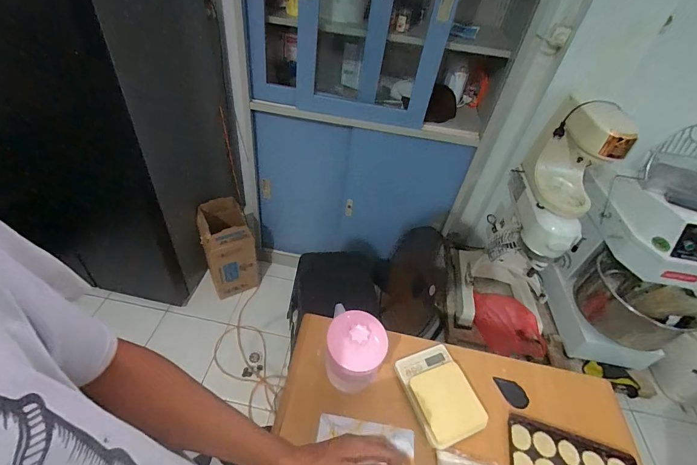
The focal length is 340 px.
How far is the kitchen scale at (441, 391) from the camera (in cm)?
73.0
